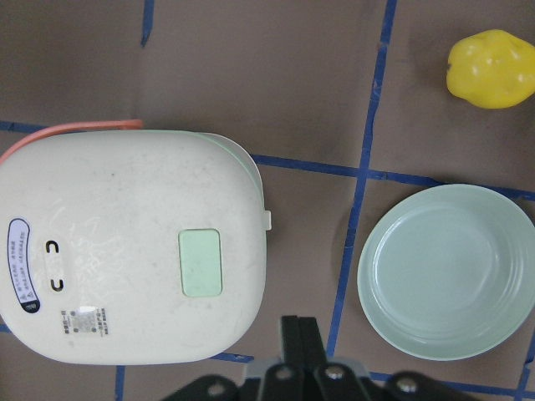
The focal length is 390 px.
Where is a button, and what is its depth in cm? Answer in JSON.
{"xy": [201, 263], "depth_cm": 24.5}
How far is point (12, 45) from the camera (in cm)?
40.1
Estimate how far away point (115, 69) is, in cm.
40.6
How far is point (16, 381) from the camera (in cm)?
47.5
